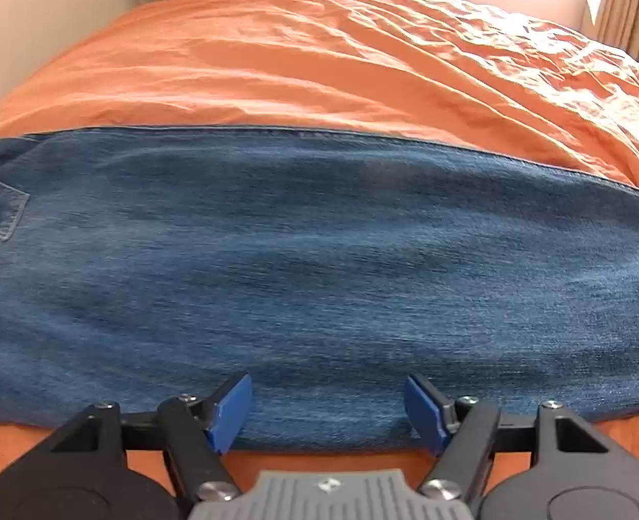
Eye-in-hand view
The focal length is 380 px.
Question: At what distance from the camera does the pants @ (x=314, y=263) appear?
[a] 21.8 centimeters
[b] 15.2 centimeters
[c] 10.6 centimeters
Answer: a

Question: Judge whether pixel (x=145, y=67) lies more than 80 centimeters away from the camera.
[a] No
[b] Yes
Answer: a

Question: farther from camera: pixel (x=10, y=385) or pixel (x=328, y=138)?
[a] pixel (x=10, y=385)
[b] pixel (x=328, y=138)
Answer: b

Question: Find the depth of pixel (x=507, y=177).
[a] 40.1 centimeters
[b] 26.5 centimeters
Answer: b

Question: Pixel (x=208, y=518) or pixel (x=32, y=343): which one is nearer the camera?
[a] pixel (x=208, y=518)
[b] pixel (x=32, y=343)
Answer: a

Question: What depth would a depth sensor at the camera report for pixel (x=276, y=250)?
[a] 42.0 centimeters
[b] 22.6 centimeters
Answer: b

